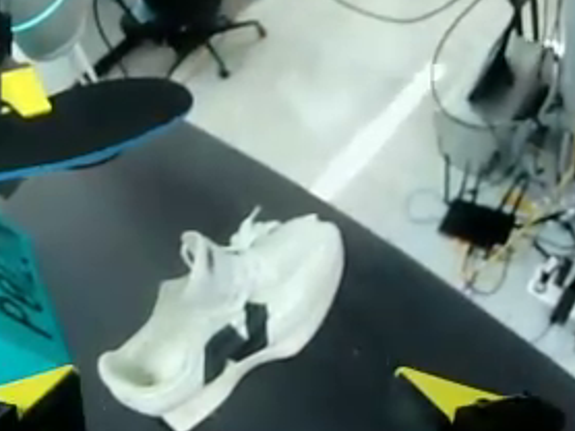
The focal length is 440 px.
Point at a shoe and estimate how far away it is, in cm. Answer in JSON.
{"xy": [253, 299], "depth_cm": 41.6}
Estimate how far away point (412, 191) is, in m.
1.27
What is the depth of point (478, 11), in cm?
174.9
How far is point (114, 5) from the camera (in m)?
3.06
